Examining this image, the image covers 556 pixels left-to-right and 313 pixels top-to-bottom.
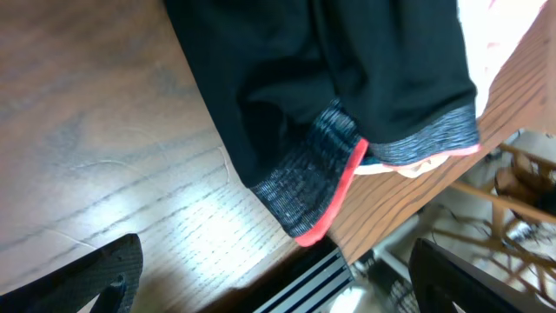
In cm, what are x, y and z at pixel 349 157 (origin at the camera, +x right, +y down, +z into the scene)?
(5.1, 0.2, 19.3)

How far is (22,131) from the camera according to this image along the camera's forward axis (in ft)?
0.51

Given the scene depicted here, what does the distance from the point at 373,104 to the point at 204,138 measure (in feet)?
0.38

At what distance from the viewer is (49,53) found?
151 mm

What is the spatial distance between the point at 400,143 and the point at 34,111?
224 millimetres

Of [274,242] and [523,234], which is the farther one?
[523,234]

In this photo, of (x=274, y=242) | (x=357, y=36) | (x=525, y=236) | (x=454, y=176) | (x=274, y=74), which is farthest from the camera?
(x=525, y=236)

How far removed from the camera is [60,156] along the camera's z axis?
168 mm

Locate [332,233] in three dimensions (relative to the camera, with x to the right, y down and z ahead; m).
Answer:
(0.057, 0.078, 0.281)

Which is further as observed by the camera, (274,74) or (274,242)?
(274,242)

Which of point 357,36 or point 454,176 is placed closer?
point 357,36

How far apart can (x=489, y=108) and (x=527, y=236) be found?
197.4cm

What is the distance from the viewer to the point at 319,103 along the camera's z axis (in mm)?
203

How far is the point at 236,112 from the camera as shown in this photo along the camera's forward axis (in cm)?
18.3

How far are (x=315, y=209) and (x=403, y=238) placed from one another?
174.2 centimetres

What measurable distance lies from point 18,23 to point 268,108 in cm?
14.1

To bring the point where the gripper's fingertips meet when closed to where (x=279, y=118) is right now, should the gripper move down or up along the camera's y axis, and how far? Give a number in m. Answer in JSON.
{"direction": "up", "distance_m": 0.060}

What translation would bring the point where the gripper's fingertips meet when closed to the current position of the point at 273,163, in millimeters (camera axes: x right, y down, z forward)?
(-1, -31, 59)

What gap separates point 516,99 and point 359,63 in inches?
11.47

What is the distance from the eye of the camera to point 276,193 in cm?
15.2

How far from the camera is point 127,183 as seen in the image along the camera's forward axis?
0.617ft

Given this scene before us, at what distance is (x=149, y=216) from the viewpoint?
20.1 cm

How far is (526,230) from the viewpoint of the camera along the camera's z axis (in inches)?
67.66

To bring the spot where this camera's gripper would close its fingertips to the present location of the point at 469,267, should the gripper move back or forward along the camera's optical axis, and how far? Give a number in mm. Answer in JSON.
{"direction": "back", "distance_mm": 23}

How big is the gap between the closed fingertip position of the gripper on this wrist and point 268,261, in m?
0.18

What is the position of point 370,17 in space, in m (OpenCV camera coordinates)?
(0.053, -0.076, 0.155)

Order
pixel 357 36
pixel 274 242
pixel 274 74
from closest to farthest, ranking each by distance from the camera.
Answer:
pixel 357 36, pixel 274 74, pixel 274 242
